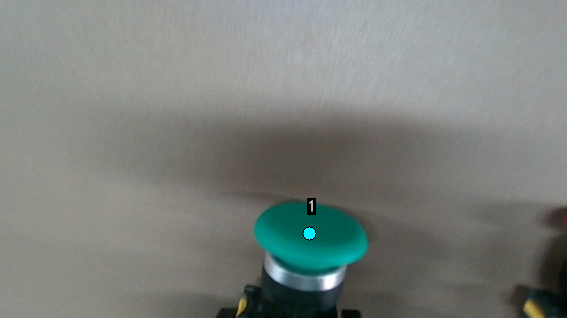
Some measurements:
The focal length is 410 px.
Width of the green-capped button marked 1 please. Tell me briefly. About 1.5 inches.
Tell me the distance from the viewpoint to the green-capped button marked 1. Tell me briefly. The camera is 5.3 inches from the green-capped button marked 1.
